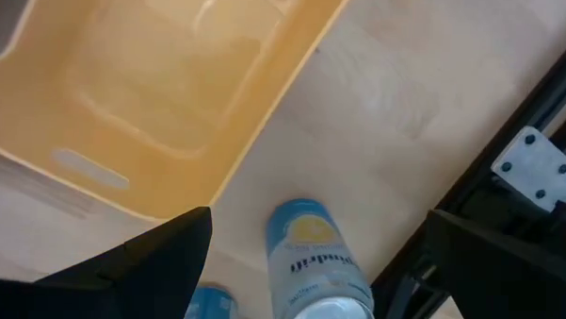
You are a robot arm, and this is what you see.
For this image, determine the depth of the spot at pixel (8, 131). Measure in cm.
17 cm from the camera.
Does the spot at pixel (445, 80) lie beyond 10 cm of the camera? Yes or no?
yes
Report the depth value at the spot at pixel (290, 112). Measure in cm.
The depth is 26 cm.
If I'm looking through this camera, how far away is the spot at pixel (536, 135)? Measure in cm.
Maybe 26 cm.
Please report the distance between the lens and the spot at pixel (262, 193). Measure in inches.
Estimated at 11 in.
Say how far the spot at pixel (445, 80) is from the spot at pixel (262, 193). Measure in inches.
Just about 8 in.
